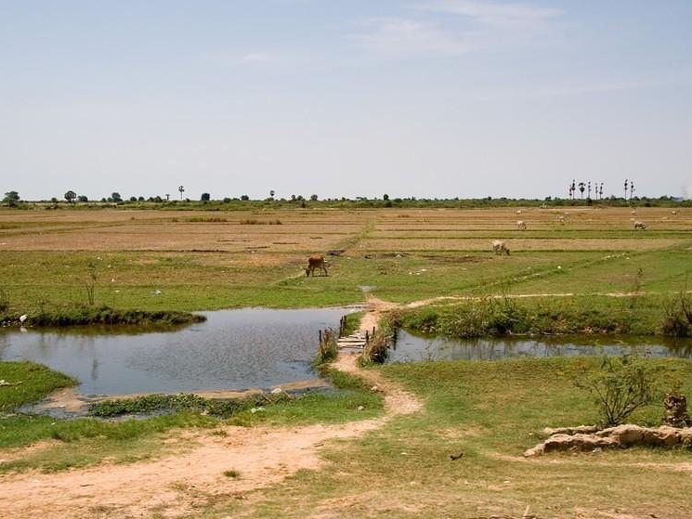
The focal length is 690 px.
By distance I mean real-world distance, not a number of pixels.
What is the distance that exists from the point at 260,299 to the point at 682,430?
1715 centimetres

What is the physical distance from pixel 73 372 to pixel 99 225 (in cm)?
5572

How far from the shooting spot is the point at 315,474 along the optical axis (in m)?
9.09

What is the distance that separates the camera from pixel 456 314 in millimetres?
20652

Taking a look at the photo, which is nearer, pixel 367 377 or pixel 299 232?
pixel 367 377

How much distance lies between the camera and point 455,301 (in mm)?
22801

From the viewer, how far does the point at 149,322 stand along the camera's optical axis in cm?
2210

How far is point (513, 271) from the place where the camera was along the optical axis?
30476 millimetres

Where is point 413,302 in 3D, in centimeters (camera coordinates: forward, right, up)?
(2364, 233, -147)

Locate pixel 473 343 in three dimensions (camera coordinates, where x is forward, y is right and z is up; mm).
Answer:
(19471, 3593, -2363)

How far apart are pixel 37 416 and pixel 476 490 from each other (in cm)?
869

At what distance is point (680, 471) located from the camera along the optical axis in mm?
8955

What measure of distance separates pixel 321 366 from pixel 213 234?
40691 mm

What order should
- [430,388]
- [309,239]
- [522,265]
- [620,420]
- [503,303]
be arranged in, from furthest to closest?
[309,239]
[522,265]
[503,303]
[430,388]
[620,420]

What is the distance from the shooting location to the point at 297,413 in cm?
1241

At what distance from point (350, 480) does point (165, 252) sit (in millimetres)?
33954

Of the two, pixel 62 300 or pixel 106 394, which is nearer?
pixel 106 394

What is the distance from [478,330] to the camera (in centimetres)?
1993

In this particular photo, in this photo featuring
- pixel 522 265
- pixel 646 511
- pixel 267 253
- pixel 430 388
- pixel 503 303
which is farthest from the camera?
pixel 267 253

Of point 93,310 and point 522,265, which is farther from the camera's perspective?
point 522,265

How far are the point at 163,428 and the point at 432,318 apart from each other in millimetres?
11070

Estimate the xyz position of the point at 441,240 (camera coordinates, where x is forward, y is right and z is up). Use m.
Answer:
(48.43, 6.73, 1.37)

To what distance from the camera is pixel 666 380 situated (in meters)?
13.6
